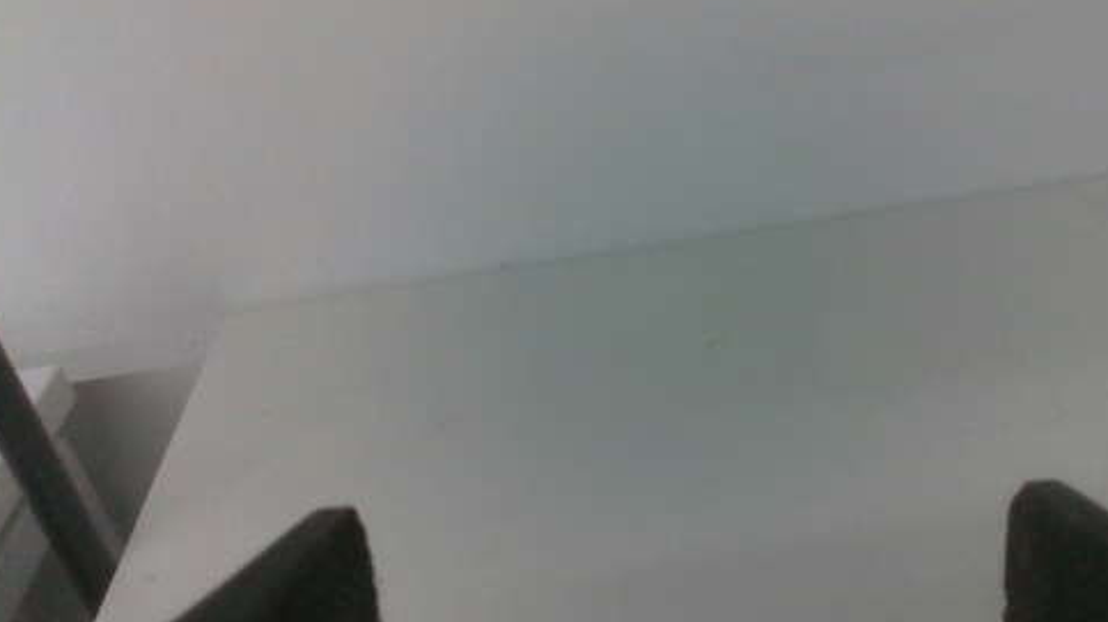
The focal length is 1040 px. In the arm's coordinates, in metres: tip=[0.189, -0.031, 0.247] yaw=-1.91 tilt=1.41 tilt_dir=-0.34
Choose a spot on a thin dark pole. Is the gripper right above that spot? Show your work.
Thin dark pole: pixel (14, 441)
Going straight down, the gripper lands: below the image
Gap right in the image ≈ -0.264 m
Gap up in the image ≈ 0.240 m
Image right, in the arm's axes = (cos(yaw), sin(yaw)) = (cos(-1.91), sin(-1.91)) = (-0.333, -0.943)
Image up, in the arm's axes = (-sin(yaw), cos(yaw)) = (0.943, -0.333)
Move = gap right * image right + gap up * image up = -0.264 * (-0.333, -0.943) + 0.240 * (0.943, -0.333) = (0.314, 0.169) m
New position = tip + move = (0.189, -0.031) + (0.314, 0.169) = (0.503, 0.138) m
Distance to move = sqrt(0.314^2 + 0.169^2) = 0.357 m
Lined up (within 0.02 m)? 0.357 >= 0.02, so no
